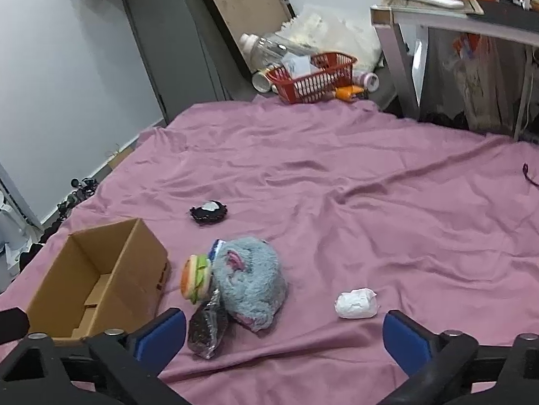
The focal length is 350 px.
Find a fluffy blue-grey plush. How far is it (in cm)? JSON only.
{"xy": [247, 271], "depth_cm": 39.5}
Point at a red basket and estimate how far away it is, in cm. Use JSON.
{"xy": [294, 93], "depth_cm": 79.0}
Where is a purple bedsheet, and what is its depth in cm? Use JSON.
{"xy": [426, 216], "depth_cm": 46.8}
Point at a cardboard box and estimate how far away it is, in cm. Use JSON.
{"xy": [89, 280], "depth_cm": 50.7}
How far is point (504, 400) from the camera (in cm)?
5.4
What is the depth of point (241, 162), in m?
0.66
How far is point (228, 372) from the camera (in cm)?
36.0
